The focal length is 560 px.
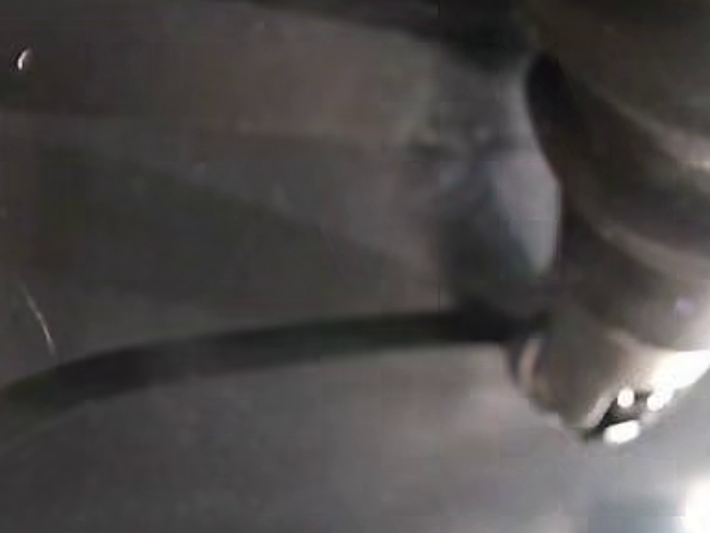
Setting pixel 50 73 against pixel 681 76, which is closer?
pixel 681 76

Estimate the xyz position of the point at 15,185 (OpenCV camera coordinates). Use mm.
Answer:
(-55, -13, 104)

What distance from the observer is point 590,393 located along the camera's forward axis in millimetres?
94

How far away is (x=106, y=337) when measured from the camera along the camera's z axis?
113 millimetres

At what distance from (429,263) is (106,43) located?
6.6 cm

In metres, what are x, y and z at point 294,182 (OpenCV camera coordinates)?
(-0.011, -0.015, 0.107)

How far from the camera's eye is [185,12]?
9.6 centimetres

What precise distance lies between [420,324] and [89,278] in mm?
61

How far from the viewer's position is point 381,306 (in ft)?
0.374

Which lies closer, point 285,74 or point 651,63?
point 651,63

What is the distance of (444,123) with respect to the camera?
104 millimetres

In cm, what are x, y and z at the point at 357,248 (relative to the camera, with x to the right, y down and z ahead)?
(0.1, -0.3, 11.0)

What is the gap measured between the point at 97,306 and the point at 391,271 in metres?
0.053

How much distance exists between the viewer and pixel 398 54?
3.93 inches

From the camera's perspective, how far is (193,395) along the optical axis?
116mm

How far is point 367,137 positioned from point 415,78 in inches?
0.54

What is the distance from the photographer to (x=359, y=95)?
10.2 cm

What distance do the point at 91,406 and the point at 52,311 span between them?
1.9cm

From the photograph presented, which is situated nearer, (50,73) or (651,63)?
(651,63)

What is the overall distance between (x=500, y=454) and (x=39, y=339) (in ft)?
0.314

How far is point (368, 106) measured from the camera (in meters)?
0.103
